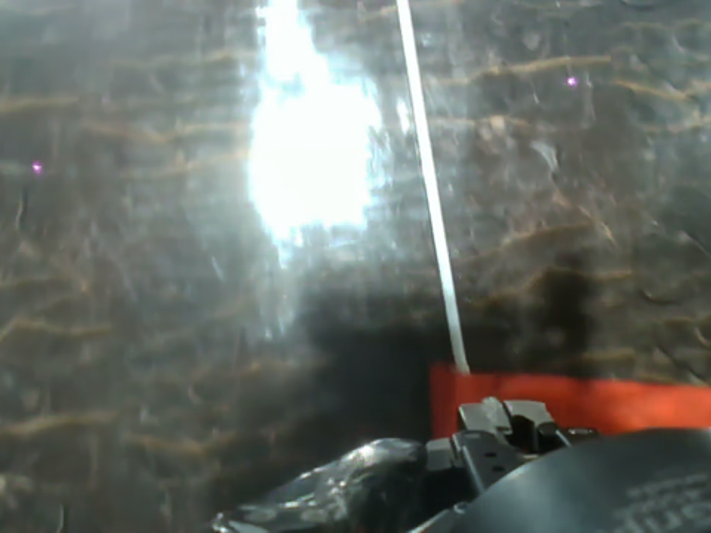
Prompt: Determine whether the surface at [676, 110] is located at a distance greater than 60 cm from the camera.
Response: no

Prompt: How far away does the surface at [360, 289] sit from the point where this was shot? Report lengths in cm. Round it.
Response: roughly 33 cm

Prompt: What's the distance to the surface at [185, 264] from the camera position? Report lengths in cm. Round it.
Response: roughly 33 cm

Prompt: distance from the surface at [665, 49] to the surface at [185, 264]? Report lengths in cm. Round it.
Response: roughly 26 cm

